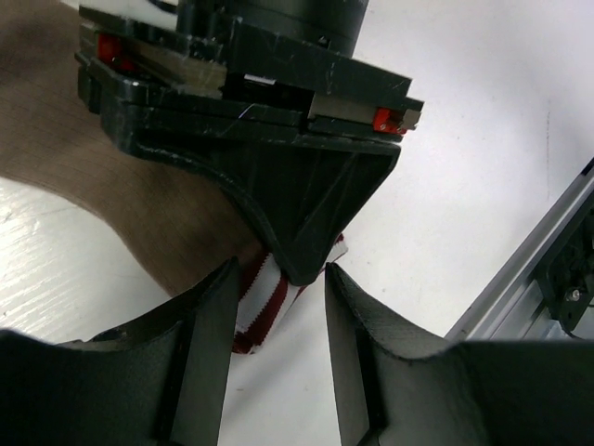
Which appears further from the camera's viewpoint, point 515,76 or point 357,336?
point 515,76

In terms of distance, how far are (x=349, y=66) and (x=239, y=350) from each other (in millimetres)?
133

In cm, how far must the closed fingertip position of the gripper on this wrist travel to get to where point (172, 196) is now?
6.2

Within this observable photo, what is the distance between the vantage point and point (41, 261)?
0.475 feet

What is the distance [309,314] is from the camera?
0.669ft

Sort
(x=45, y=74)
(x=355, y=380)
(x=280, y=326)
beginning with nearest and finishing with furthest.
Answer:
(x=355, y=380), (x=45, y=74), (x=280, y=326)

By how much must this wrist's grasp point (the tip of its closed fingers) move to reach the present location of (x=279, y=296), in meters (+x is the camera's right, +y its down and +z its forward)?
(-0.001, 0.015, 0.020)

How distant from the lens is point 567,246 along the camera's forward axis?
0.327 metres

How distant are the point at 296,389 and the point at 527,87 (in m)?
0.334

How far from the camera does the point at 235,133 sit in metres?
0.094

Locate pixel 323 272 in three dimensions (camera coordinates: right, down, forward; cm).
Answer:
(1.6, 2.7, 20.9)

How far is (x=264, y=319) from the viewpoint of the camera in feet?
0.547

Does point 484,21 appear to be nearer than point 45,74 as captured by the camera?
No

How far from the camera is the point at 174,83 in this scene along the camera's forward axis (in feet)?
0.255

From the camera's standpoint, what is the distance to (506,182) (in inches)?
12.04

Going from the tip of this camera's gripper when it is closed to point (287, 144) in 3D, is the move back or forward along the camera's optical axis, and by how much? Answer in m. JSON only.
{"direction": "back", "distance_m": 0.043}

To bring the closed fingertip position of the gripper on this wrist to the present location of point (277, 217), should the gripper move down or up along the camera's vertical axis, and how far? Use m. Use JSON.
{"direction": "up", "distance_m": 0.020}

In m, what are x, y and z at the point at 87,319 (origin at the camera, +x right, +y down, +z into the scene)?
(-0.087, 0.039, 0.151)

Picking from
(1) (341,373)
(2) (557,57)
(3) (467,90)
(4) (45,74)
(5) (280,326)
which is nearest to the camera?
(1) (341,373)

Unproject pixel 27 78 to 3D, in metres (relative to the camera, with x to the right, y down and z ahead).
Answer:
(-0.106, -0.058, 0.142)

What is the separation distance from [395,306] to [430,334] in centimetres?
16.3

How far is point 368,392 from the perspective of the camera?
2.40 inches

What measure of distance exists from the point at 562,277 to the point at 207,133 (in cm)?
35.5

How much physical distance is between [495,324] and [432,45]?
0.724 ft

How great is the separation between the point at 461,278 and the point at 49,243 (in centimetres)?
25.8

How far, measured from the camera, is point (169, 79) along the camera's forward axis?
7.9 cm

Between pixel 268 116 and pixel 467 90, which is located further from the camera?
pixel 467 90
